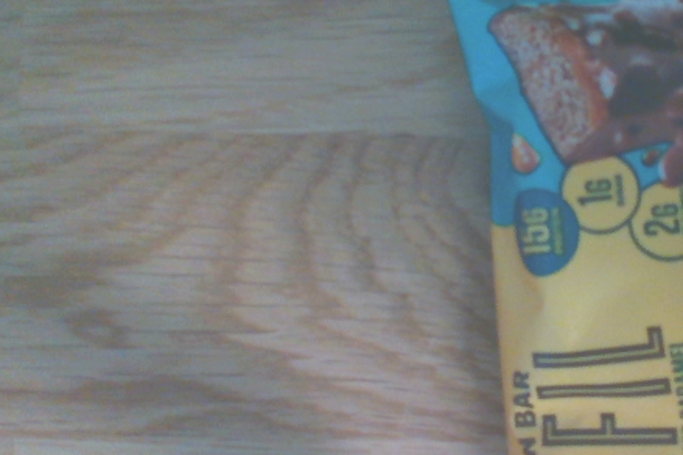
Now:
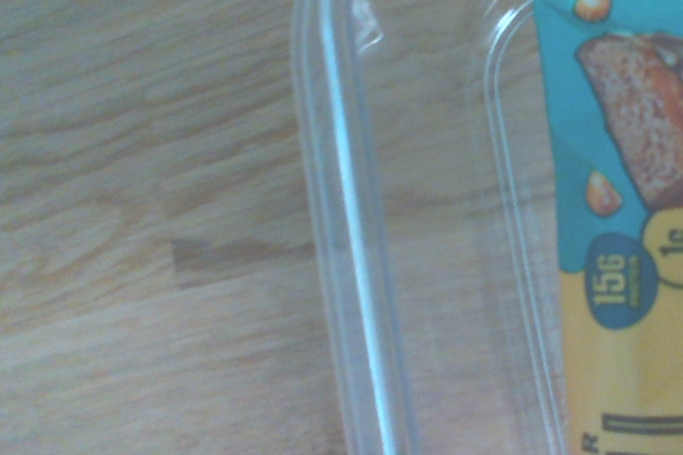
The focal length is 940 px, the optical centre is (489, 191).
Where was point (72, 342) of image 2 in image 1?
out of view
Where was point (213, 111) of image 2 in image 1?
out of view
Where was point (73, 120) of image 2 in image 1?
out of view
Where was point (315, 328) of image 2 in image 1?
out of view
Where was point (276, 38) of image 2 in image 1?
out of view
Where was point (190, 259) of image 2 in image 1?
out of view
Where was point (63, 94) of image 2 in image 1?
out of view
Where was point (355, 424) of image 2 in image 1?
out of view
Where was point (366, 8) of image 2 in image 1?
out of view
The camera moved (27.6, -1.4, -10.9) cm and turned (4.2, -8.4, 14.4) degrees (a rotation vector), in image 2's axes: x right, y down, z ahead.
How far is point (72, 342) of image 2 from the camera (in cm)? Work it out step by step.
In image 1: out of view, so can't triangulate
Depth ≈ 25.7 cm
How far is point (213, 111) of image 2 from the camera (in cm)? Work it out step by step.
In image 1: out of view, so can't triangulate
Depth ≈ 25.7 cm
